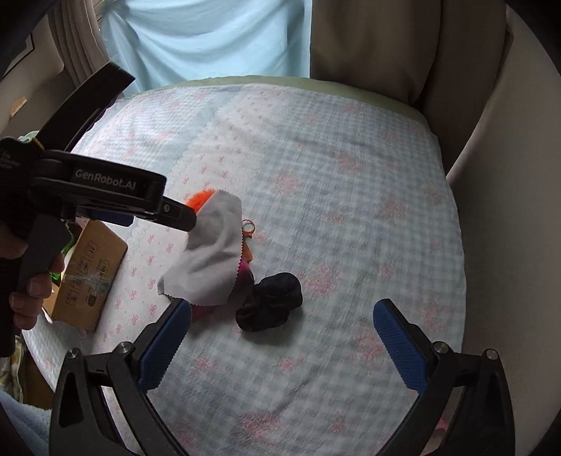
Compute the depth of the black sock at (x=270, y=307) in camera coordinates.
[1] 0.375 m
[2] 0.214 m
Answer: 2
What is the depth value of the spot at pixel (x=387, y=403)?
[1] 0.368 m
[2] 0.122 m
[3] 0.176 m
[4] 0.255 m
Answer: 3
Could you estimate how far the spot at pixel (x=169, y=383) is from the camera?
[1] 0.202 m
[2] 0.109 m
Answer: 1
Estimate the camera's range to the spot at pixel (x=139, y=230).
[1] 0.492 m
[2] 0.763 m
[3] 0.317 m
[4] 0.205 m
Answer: 3
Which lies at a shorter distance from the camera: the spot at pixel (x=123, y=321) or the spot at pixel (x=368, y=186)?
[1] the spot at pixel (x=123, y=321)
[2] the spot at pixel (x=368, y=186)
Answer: 1
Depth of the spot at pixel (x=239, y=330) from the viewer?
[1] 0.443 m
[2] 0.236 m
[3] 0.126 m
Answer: 2
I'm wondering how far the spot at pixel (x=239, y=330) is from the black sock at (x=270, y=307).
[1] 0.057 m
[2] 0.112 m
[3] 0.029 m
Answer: 1
